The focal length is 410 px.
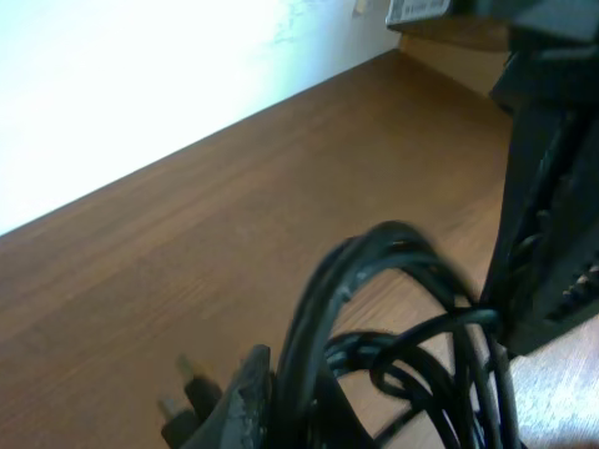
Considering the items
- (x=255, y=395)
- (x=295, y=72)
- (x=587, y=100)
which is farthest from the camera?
(x=295, y=72)

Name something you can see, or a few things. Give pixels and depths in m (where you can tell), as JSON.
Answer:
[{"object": "cables", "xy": [381, 311]}, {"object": "pale wall", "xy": [44, 101], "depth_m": 0.479}]

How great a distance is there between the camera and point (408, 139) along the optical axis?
0.813 metres

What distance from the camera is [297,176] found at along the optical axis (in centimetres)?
69.9

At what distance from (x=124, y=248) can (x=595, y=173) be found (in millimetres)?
554

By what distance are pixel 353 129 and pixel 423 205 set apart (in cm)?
21.9

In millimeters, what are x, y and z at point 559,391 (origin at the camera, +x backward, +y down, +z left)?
(-516, 213, -332)

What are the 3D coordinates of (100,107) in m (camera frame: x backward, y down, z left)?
(-0.540, -0.157, 0.269)

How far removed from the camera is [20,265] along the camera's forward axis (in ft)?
1.708

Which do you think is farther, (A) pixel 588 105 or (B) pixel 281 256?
(B) pixel 281 256

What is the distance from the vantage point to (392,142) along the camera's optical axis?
79.9cm

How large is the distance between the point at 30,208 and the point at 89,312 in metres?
0.184

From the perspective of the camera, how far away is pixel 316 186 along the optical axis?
689mm

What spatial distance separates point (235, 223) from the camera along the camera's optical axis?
0.615 m

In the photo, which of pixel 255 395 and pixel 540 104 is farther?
pixel 540 104

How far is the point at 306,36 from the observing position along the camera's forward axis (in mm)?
764

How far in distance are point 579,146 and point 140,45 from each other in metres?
0.544

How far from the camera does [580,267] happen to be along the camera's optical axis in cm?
12.6
